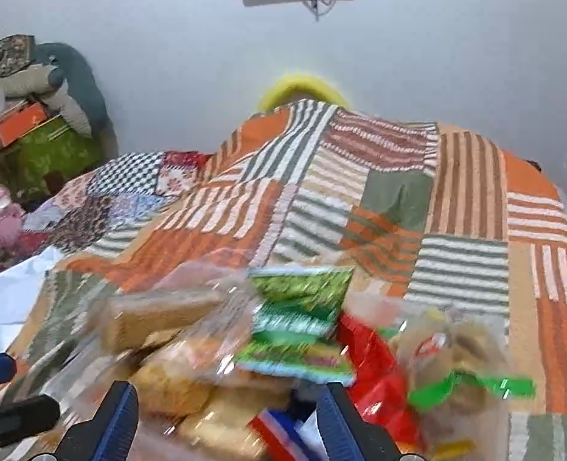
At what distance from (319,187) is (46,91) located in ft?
4.653

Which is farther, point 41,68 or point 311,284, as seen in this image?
point 41,68

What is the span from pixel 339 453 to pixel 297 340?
87mm

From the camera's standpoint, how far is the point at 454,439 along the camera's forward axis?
0.171 m

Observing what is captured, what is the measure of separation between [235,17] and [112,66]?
0.593 m

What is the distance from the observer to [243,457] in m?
0.176

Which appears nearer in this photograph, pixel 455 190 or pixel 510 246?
pixel 510 246

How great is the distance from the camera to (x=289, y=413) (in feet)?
0.581

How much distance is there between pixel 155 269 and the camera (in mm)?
442

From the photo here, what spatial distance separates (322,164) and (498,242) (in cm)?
27.3

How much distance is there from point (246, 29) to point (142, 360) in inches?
54.07

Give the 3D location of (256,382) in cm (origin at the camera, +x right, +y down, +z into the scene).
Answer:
(-1.3, 7.9, 18.5)

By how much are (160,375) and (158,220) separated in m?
0.378

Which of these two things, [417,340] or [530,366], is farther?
[530,366]

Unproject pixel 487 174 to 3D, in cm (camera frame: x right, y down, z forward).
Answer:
(32.5, -10.1, 53.4)

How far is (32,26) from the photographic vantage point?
133.9 cm

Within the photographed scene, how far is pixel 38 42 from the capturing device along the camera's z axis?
1.392 m

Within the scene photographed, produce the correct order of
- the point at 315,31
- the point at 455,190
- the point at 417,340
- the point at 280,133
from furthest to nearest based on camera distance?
the point at 315,31, the point at 280,133, the point at 455,190, the point at 417,340

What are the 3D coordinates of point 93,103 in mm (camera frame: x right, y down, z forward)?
(-792, -591, 1431)

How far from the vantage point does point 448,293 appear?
15.44 inches

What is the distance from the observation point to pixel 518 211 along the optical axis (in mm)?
473

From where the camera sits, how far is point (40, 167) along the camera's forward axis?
1.268 metres

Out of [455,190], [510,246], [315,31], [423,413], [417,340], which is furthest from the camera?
[315,31]
